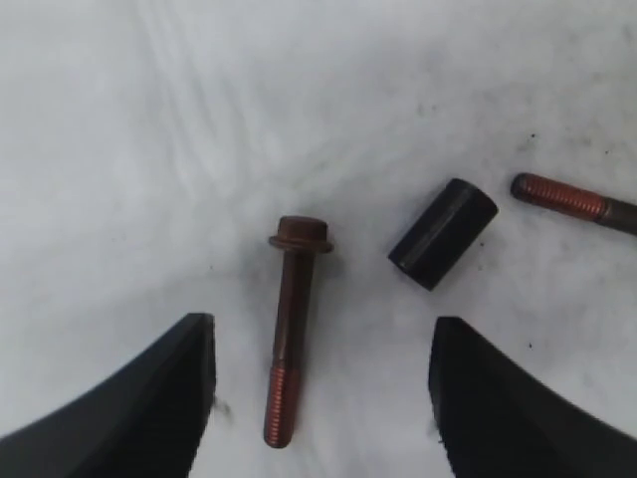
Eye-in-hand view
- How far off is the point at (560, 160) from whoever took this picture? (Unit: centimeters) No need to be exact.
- About 17 cm from the camera.
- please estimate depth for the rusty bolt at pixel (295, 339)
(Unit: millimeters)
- It's roughly 158 mm from the lens.
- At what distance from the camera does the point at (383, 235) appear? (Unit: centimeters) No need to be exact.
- Depth: 17 cm.
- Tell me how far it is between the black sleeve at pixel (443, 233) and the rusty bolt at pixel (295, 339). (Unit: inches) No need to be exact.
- It comes to 2 in.
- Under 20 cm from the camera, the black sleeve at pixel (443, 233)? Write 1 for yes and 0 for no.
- 1
